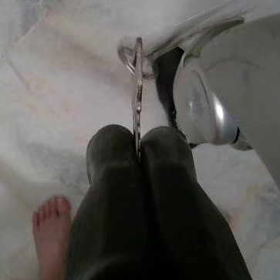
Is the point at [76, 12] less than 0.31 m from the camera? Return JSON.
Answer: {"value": false}
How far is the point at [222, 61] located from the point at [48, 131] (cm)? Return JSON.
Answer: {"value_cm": 49.3}
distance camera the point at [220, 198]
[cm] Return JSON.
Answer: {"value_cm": 67.9}
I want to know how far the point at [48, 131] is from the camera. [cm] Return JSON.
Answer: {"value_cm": 63.4}
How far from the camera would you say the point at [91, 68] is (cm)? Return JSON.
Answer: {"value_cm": 60.1}
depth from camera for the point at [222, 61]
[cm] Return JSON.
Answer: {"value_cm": 20.6}
